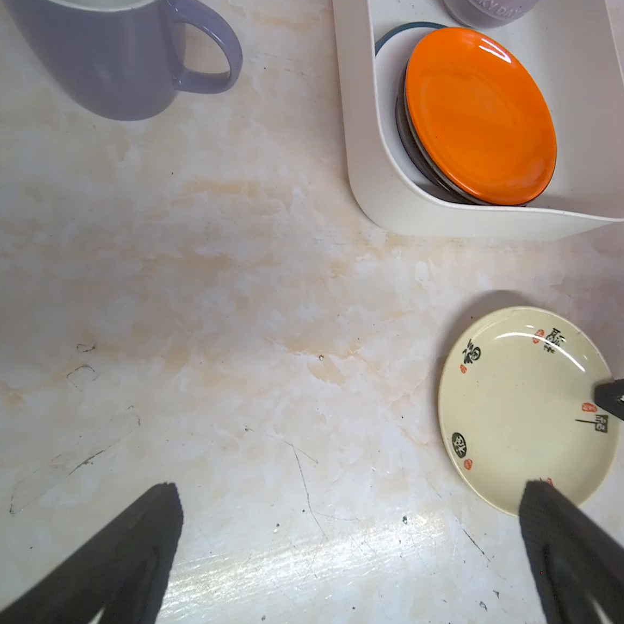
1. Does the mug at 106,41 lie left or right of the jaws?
left
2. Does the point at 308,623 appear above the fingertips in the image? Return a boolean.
false
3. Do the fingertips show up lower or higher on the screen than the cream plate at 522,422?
lower
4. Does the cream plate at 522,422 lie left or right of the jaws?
right
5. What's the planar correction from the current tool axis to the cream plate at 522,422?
0.154 metres to the right / 0.136 metres down
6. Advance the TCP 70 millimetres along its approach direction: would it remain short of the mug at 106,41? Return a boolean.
true
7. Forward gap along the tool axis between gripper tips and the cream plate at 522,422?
0.171 metres
